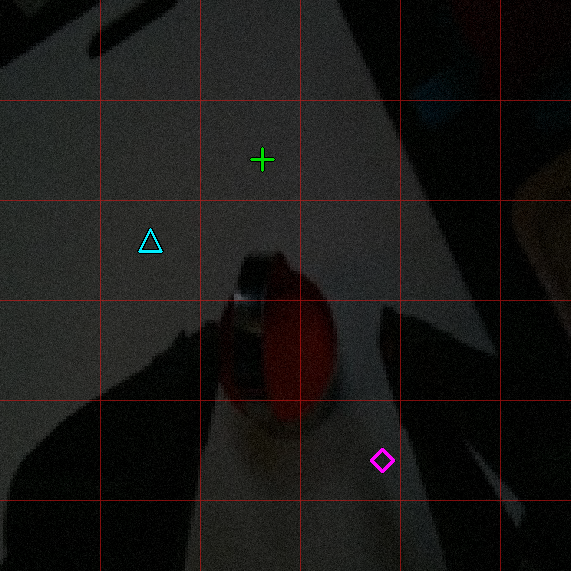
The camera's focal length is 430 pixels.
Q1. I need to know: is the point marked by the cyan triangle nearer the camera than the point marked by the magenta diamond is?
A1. Nope

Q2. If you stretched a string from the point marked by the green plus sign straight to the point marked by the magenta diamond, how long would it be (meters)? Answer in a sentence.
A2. The distance from the point marked by the green plus sign to the point marked by the magenta diamond is 0.142 m.

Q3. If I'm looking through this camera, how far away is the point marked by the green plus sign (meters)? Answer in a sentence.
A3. The camera is separated from the point marked by the green plus sign by 0.253 m.

